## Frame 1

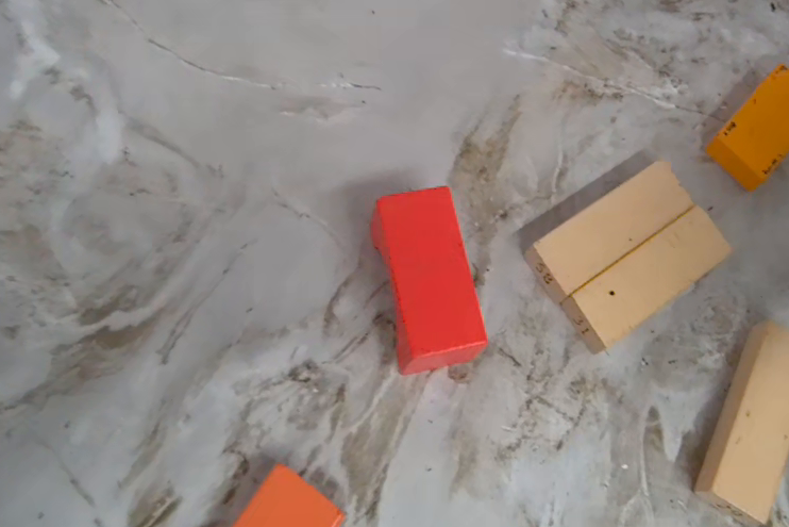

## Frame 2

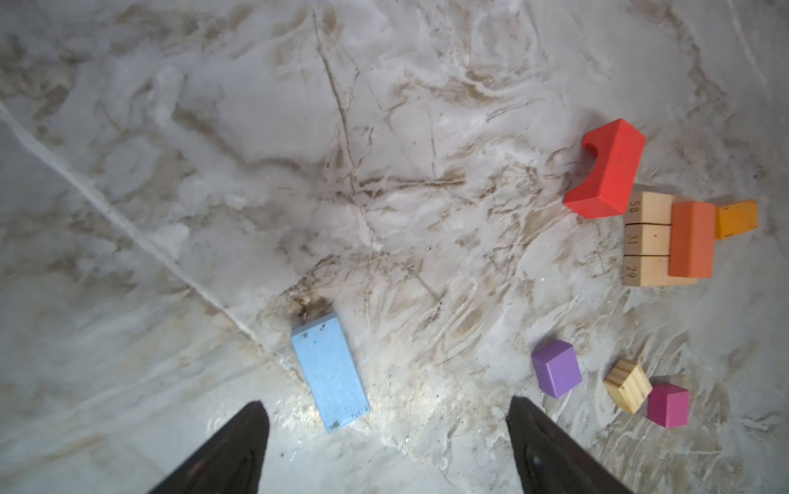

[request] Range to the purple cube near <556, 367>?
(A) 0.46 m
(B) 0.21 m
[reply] B
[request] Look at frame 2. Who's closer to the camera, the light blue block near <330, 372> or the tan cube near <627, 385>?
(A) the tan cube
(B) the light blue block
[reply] B
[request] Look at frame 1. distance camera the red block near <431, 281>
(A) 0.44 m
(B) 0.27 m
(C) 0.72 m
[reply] B
